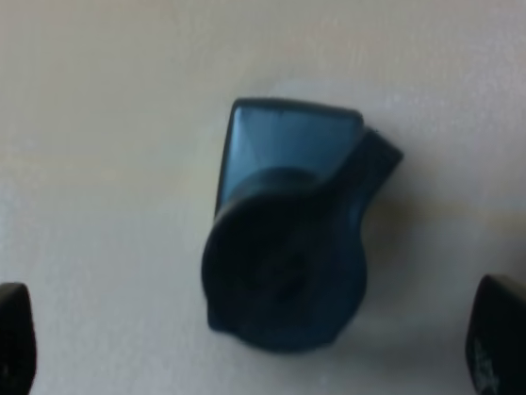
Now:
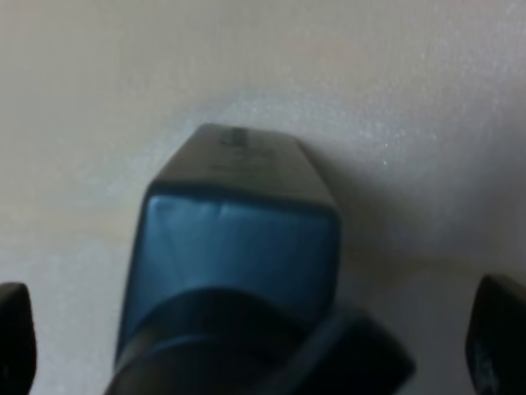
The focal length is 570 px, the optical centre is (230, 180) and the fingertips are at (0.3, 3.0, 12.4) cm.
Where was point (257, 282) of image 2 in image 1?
[309, 162]
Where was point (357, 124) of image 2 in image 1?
[378, 97]
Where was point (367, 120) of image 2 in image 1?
[386, 93]
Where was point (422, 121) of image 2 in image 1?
[432, 91]
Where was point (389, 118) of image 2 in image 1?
[404, 90]
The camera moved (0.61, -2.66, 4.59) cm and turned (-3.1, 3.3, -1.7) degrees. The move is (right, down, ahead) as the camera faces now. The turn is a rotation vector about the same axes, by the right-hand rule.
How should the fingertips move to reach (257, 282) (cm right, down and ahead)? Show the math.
In image 1: (309, 162)
Lens distortion: small
With the camera's turn undone = (309, 162) rotated by (3.1, -3.3, 1.7) degrees = (277, 133)
Shift in y = 133 − 282 = -149 px
Pixels from centre = 133 − 180 = -47 px
Depth = (focal length × move down − pixels from centre × move ahead) / shift = (570 × (-2.66) − (-47) × 4.59) / (-149) = (-1516.2 − (-215.73)) / (-149) = -1300.47 / (-149) = 8.7 cm
Right of the camera = (x − centre x) × depth / focal length = (257 − 230) × 8.7 / 570 = 0.4 cm
Down from the camera = (y − centre y) × depth / focal length = (282 − 180) × 8.7 / 570 = 1.6 cm
From the fingertips = (right, down, depth) − fingertips = (0.4, 1.6, 8.7) − (0.3, 3.0, 12.4) = (0.1, -1.4, -3.7) cm
Is that point where the fingertips would close? no
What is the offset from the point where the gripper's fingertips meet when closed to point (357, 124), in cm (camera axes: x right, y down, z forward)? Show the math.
In image 1: (378, 97)
Lens distortion: small
With the camera's turn undone = (378, 97) rotated by (3.1, -3.3, 1.7) degrees = (347, 70)
Shift in y = 70 − 124 = -54 px
Pixels from centre = 70 − 180 = -110 px
Depth = (focal length × move down − pixels from centre × move ahead) / shift = (570 × (-2.66) − (-110) × 4.59) / (-54) = (-1516.2 − (-504.9)) / (-54) = -1011.3 / (-54) = 18.7 cm
Right of the camera = (x − centre x) × depth / focal length = (357 − 230) × 18.7 / 570 = 4.2 cm
Down from the camera = (y − centre y) × depth / focal length = (124 − 180) × 18.7 / 570 = -1.8 cm
From the fingertips = (right, down, depth) − fingertips = (4.2, -1.8, 18.7) − (0.3, 3.0, 12.4) = (3.9, -4.8, 6.3) cm
Is that point where the fingertips would close? no
